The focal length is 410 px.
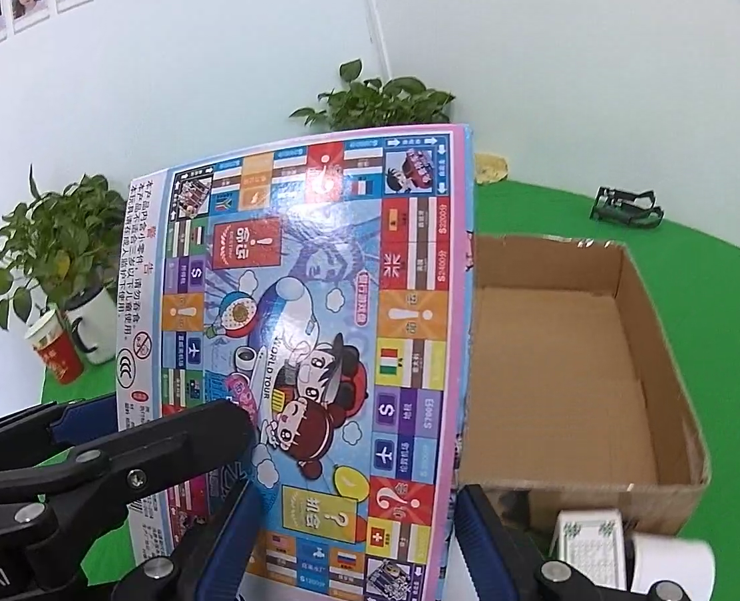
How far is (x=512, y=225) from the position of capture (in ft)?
2.61

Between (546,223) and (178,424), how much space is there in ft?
2.71

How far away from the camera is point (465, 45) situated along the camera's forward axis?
104.1 cm

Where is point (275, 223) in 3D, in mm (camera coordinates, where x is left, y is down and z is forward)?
(27, -24, 118)

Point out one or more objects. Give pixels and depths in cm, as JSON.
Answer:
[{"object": "white roll", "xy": [673, 565], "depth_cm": 13.3}, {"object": "white mug", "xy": [94, 325], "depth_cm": 51.0}, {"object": "small printed pack", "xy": [586, 544], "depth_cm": 15.0}, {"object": "red cup", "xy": [56, 352], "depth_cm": 48.6}]

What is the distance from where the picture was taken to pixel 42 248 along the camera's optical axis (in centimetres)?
64.2

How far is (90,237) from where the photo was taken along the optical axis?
0.69m

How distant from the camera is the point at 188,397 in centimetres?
12.3

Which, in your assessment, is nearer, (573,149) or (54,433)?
(54,433)

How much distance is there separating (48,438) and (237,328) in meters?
0.08

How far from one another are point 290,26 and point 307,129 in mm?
392

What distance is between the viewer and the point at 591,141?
2.848 feet

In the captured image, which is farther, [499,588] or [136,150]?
[136,150]

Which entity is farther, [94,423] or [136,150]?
[136,150]

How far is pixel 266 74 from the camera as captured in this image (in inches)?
46.46

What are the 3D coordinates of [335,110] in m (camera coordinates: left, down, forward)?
(0.111, -0.648, 1.277)

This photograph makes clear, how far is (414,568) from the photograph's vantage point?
0.305 ft

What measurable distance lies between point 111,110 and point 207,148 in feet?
1.13
